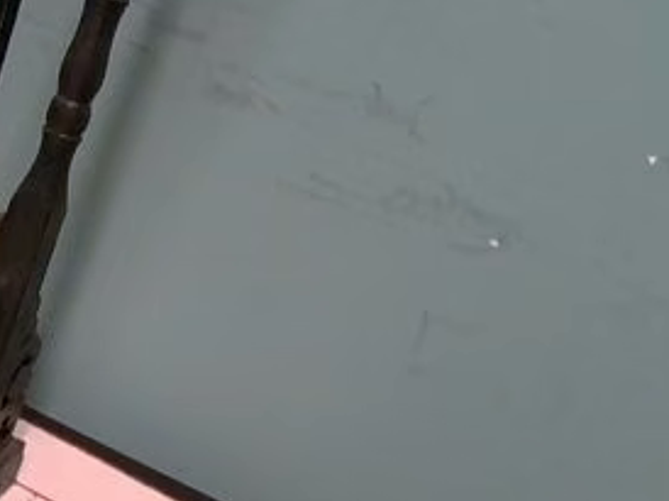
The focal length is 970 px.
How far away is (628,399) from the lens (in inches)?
15.76

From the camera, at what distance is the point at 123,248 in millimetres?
408

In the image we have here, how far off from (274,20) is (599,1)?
0.380 ft

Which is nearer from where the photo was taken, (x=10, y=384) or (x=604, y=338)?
(x=10, y=384)

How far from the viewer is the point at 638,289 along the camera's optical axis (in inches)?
15.38

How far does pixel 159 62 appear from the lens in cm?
38.9

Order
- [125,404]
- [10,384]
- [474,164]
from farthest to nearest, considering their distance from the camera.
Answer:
1. [125,404]
2. [474,164]
3. [10,384]

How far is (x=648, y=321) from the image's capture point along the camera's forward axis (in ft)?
1.289

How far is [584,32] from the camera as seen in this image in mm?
372

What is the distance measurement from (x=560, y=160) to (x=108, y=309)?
0.631 ft

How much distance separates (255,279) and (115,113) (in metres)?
0.090

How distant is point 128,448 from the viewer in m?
0.425

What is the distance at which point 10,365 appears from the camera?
0.300m

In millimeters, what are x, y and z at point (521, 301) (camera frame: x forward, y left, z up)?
(396, -72, -21)

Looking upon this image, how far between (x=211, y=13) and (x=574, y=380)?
0.670ft

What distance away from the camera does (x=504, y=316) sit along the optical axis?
0.399 m

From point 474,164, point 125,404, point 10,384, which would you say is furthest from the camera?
point 125,404

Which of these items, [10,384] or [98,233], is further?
[98,233]

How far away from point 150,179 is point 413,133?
0.108m

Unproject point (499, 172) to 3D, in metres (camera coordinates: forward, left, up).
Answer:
(0.387, -0.061, 0.029)

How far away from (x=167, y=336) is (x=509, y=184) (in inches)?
6.02

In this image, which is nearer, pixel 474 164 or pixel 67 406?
pixel 474 164

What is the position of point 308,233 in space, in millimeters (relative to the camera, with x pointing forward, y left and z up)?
(399, 11, 7)
